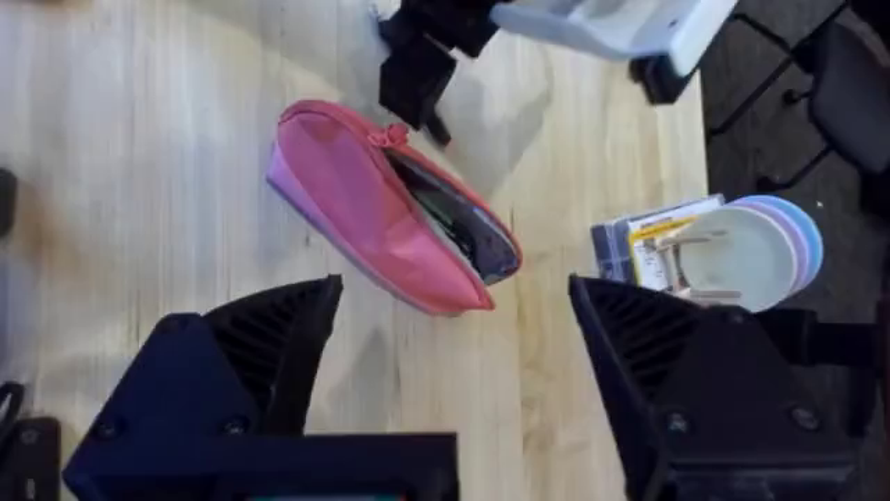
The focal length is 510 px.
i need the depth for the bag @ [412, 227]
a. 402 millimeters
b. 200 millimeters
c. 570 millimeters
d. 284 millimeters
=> a
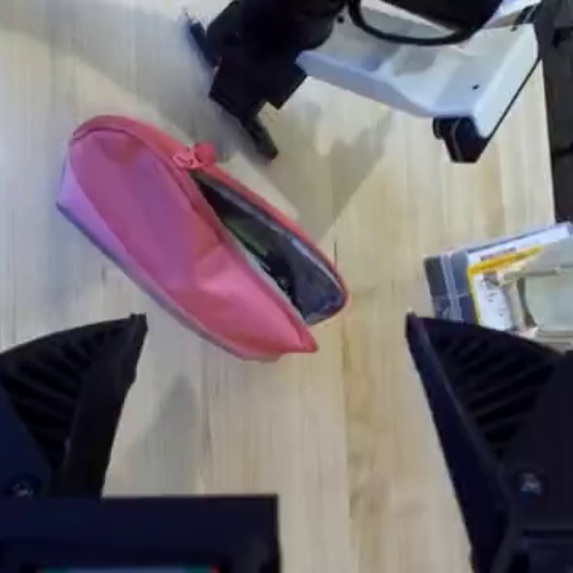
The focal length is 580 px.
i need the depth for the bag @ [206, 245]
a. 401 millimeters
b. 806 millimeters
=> a
